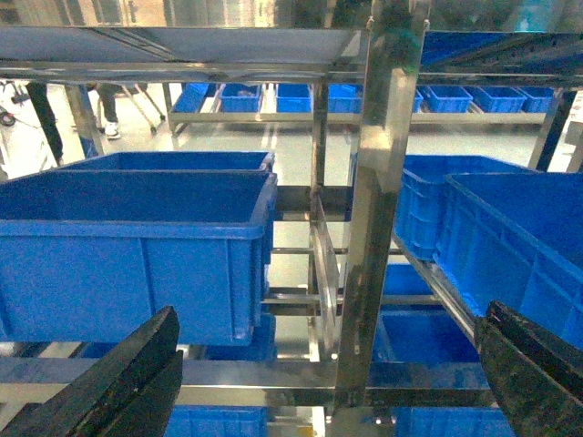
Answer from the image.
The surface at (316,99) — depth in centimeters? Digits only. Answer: 98.8
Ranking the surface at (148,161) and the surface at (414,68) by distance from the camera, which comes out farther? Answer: surface at (148,161)
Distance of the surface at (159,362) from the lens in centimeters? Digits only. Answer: 8.7
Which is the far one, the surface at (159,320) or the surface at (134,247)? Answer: surface at (134,247)
